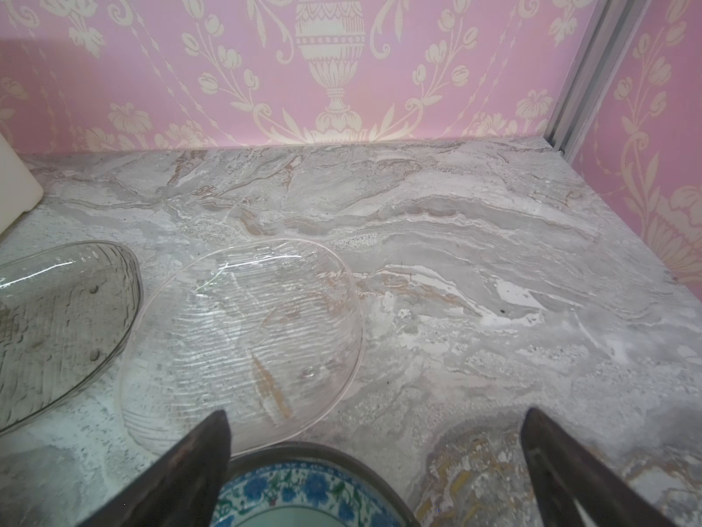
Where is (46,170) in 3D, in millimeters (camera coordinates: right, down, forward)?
(-365, -105, 386)

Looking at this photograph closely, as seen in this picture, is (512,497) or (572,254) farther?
(572,254)

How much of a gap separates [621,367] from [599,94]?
1.132ft

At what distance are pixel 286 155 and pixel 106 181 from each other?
0.20 m

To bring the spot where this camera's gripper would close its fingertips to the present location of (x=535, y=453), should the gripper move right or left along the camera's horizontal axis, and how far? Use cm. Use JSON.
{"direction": "right", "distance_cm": 4.1}

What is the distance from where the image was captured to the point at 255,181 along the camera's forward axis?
350 mm

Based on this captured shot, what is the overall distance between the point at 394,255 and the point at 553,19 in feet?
1.12

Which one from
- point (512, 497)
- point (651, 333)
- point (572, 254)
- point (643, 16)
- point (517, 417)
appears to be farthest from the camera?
point (643, 16)

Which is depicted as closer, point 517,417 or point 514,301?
point 517,417

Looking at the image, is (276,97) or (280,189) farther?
(276,97)

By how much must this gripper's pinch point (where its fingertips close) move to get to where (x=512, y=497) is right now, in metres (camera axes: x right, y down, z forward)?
(0.074, 0.061, 0.048)

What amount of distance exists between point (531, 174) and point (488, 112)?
126 millimetres

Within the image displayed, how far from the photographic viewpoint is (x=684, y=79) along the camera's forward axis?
25.9cm

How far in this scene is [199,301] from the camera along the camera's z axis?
240 millimetres

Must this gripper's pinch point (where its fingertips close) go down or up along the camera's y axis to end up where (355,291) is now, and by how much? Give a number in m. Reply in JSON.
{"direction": "up", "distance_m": 0.028}

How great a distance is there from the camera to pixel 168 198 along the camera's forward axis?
33.6 cm

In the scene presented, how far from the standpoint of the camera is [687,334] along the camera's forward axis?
191 mm

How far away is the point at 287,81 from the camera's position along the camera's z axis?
0.38 meters

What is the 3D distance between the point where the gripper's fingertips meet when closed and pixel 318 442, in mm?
89

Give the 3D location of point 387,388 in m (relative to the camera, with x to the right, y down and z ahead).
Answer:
(0.024, 0.073, 0.185)

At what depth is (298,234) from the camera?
0.935 ft

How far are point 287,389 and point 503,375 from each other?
137mm

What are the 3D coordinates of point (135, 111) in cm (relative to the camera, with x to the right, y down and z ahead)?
(-28.0, -18.7, 40.8)

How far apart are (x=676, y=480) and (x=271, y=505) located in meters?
0.21

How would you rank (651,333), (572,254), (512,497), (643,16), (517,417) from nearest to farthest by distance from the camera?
(512,497)
(517,417)
(651,333)
(572,254)
(643,16)

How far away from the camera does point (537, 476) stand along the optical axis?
72 millimetres

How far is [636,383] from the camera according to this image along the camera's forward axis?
17.4 centimetres
